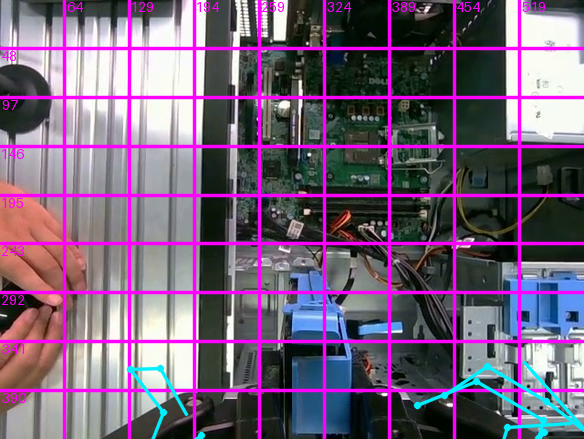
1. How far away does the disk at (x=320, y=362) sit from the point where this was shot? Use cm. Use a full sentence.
The distance from the camera to the disk at (x=320, y=362) is 12.3 cm.
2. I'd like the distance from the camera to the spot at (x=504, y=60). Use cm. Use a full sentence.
The depth at the spot at (x=504, y=60) is 32.2 cm.
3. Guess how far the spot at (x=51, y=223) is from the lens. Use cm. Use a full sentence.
Measured from the camera, the spot at (x=51, y=223) is 42.4 cm away.
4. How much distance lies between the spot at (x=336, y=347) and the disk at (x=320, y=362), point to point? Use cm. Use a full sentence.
Measured point to point, the spot at (x=336, y=347) and the disk at (x=320, y=362) are 1.0 cm apart.
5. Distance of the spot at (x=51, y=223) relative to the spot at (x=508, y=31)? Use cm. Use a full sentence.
The real-world distance between the spot at (x=508, y=31) and the spot at (x=51, y=223) is approximately 51.8 cm.
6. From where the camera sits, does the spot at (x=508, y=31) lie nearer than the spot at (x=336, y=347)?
nope
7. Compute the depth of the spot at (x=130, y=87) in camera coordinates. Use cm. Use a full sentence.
The depth at the spot at (x=130, y=87) is 45.1 cm.
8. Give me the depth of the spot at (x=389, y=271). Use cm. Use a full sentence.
Seen from the camera, the spot at (x=389, y=271) lies at a depth of 45.8 cm.
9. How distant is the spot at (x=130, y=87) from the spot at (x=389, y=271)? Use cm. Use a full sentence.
Taking depth into account, the spot at (x=389, y=271) and the spot at (x=130, y=87) are 39.9 cm apart.
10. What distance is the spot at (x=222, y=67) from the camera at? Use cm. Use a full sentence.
Along the camera's viewing axis, the spot at (x=222, y=67) is 28.3 cm out.
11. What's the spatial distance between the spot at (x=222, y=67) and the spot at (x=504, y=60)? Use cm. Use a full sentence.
distance from the spot at (x=222, y=67) to the spot at (x=504, y=60) is roughly 25.0 cm
